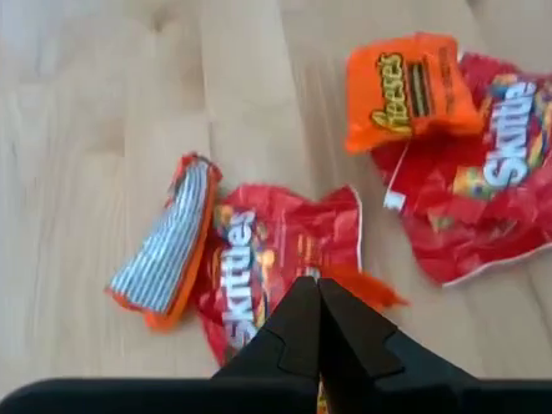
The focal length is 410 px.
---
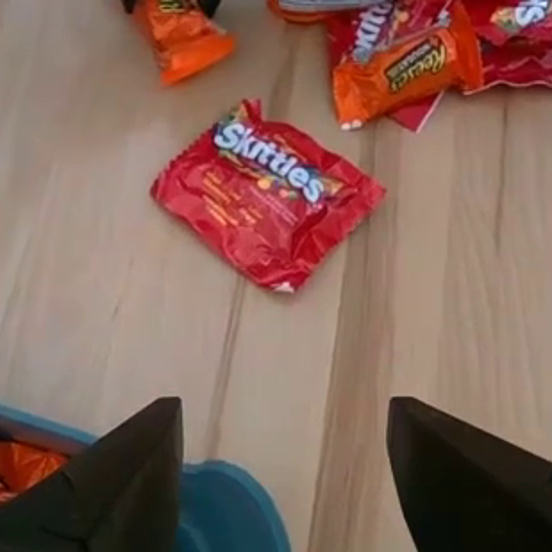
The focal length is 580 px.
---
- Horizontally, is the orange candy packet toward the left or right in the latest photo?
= left
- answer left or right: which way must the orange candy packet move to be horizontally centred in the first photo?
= left
